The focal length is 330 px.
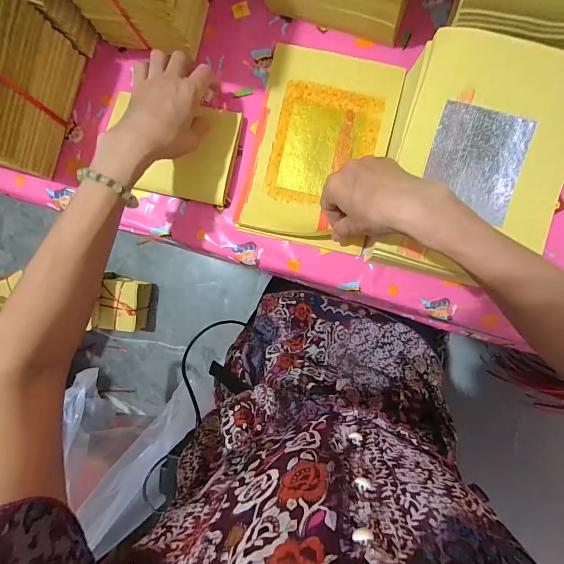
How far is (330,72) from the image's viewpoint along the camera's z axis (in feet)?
1.34

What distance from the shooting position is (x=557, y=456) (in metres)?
0.60

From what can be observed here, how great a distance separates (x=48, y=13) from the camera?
0.36 m

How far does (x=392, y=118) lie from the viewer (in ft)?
1.33

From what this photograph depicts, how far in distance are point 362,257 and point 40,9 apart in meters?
0.44

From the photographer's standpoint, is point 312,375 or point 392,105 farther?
point 312,375

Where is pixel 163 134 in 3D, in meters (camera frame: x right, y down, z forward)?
(-0.113, -0.140, 0.318)

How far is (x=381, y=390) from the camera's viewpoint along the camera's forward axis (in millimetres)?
467

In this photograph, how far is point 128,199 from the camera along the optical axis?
0.31 meters

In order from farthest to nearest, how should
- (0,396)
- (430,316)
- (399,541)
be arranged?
(430,316)
(0,396)
(399,541)

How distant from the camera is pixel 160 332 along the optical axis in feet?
3.96

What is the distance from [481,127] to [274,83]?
0.788ft

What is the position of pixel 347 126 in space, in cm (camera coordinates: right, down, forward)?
(8.0, -19.1, 41.0)

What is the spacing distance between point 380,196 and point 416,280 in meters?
0.18

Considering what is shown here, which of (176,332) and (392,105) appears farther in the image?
(176,332)

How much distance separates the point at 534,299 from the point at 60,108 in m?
0.54

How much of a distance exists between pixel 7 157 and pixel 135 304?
78.6cm

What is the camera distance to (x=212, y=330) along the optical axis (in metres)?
1.23

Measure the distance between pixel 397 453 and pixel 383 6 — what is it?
0.45 metres

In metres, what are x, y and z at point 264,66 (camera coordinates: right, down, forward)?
(-0.022, -0.274, 0.422)

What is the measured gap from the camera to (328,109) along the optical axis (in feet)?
1.34

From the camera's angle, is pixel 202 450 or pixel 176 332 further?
pixel 176 332

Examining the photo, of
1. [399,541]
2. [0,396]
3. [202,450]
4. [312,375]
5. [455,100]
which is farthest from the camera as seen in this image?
[312,375]
